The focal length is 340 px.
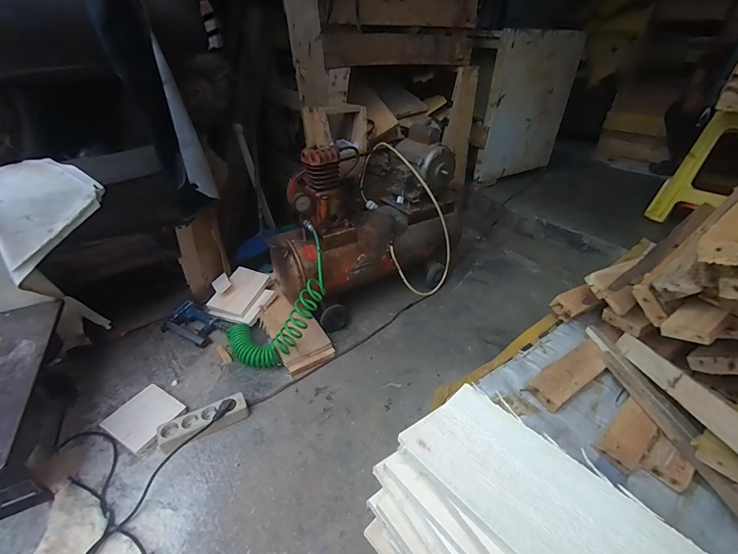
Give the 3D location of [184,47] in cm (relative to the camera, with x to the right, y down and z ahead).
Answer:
(-48.7, -60.7, 90.9)

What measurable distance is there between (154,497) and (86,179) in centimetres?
70.9

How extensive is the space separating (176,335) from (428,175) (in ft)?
3.067

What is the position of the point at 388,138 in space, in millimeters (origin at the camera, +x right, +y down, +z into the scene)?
(86, -592, 1471)

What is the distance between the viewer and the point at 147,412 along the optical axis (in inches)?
33.11

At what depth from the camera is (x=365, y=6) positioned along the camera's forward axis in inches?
42.77

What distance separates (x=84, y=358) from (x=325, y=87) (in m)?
1.117

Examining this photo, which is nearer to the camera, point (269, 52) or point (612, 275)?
point (612, 275)

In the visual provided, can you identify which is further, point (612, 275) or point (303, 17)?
point (303, 17)

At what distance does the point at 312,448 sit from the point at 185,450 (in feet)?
0.928

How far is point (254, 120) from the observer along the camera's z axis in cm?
141.6

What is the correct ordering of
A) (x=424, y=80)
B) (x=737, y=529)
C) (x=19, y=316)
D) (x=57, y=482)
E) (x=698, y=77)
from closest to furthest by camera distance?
(x=737, y=529)
(x=57, y=482)
(x=19, y=316)
(x=424, y=80)
(x=698, y=77)

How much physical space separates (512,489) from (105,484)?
807mm

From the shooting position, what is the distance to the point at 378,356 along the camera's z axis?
3.405ft

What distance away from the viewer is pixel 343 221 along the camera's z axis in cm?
103.6

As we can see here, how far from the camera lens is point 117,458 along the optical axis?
764 mm

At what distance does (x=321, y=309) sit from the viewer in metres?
1.076

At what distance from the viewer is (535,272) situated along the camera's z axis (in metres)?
1.418

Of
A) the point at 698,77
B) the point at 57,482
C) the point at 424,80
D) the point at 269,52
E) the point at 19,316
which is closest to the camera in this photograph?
the point at 57,482

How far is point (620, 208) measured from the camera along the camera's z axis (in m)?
1.618

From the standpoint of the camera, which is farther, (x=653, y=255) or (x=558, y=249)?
(x=558, y=249)

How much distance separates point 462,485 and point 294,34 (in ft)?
4.075

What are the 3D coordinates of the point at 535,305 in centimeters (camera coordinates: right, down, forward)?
(59.6, 10.2, 123.2)
